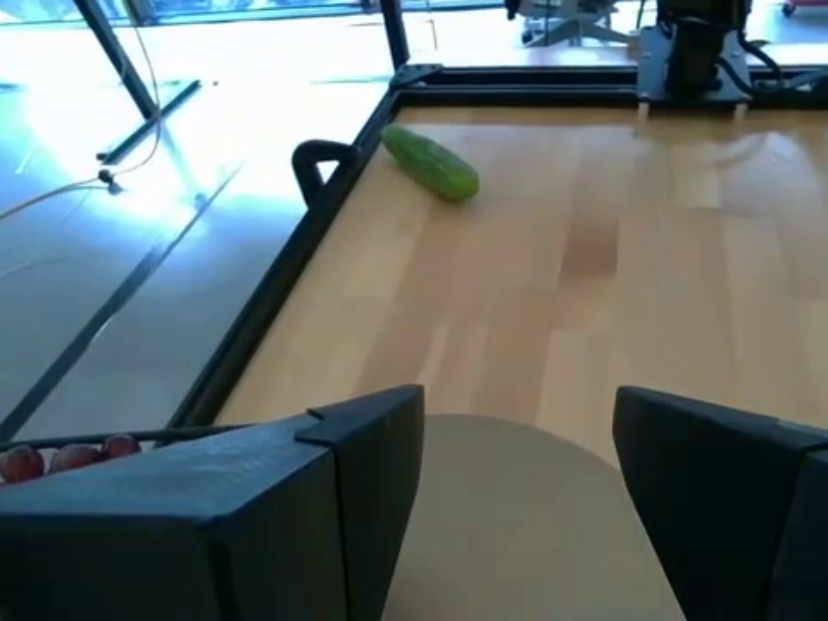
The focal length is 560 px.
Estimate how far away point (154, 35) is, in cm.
325.1
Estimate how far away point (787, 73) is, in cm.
64.6
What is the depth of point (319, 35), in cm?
319.4
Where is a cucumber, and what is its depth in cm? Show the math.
Pixel: (430, 164)
Endpoints: (416, 181), (440, 146)
Apparent size = √((440 − 416)² + (181 − 146)²) = 42 px
Actual size ≈ 4.6 cm
Distance = focal length × actual size ÷ apparent size = 560 × 4.6 ÷ 42 = 61.3 cm
